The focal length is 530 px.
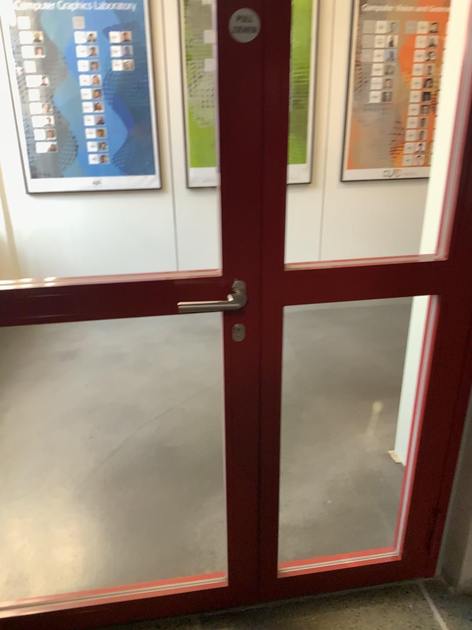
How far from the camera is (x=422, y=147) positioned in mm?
3918

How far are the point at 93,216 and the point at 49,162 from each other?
46 cm

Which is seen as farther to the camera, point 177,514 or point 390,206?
point 390,206

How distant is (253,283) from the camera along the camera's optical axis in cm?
124

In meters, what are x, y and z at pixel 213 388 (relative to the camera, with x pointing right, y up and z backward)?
(-0.13, -0.41, -2.88)

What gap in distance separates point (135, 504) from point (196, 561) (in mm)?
377

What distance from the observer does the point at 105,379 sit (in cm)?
298

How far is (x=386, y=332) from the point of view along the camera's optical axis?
3529 millimetres

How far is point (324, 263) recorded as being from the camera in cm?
129

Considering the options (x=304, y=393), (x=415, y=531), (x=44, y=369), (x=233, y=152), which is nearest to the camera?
(x=233, y=152)

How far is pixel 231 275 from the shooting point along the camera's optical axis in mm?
1228

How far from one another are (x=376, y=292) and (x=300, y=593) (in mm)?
1026

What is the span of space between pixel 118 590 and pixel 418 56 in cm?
373

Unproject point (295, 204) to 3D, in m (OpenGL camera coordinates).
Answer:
(0.44, 0.83, -4.00)

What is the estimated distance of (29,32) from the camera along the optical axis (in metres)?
3.28

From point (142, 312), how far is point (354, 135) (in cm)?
309

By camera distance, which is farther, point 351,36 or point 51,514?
point 351,36

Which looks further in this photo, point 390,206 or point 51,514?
point 390,206

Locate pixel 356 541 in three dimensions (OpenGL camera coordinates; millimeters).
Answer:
(427, -815, -1881)

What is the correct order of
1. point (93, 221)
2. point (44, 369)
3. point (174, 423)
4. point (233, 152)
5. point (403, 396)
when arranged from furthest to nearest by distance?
point (93, 221) → point (44, 369) → point (174, 423) → point (403, 396) → point (233, 152)

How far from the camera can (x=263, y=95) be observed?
1.09 m

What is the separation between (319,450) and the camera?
2.37 metres

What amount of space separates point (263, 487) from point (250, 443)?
160 millimetres
